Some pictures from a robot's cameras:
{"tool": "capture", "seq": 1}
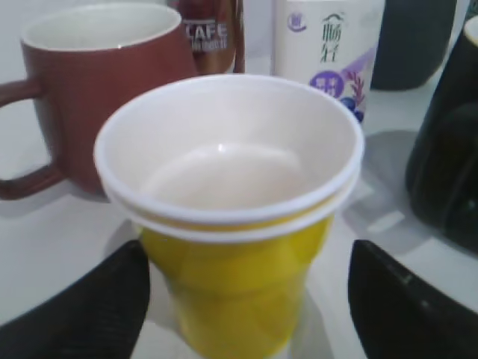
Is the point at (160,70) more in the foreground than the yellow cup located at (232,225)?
No
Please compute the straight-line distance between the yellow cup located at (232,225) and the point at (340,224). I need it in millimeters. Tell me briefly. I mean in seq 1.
116 mm or so.
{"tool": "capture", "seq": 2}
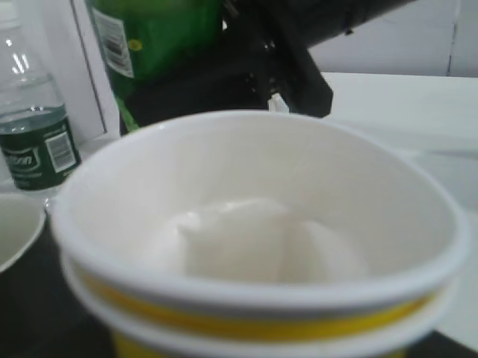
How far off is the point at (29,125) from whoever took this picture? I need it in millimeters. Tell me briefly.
Roughly 298 mm.
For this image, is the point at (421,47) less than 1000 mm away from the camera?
Yes
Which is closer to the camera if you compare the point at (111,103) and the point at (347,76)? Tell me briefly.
The point at (111,103) is nearer the lens.
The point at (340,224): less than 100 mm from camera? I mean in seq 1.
No
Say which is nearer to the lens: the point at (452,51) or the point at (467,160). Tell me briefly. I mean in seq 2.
The point at (467,160).
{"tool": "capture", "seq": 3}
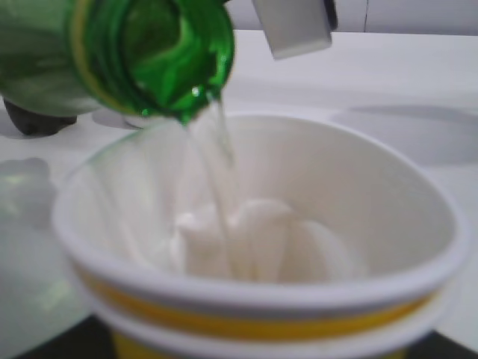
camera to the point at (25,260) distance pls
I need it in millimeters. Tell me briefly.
Its depth is about 215 mm.
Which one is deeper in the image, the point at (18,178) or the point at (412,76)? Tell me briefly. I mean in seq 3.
Probably the point at (412,76).
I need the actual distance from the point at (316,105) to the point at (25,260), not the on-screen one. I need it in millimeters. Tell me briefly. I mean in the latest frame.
Roughly 283 mm in a straight line.
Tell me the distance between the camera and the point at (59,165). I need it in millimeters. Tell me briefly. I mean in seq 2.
Around 315 mm.
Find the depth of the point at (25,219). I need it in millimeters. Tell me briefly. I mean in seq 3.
Maybe 246 mm.
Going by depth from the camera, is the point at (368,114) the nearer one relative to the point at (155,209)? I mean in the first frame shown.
No
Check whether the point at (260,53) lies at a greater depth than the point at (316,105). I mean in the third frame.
Yes
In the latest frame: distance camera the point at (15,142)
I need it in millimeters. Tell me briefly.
About 341 mm.
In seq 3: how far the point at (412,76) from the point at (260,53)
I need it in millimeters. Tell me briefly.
Somewhere around 209 mm.
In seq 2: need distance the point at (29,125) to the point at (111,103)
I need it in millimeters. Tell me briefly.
approx 218 mm
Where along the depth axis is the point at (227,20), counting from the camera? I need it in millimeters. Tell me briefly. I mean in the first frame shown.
259 mm or so.
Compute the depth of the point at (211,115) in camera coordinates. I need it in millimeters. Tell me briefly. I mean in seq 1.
Somewhere near 129 mm.
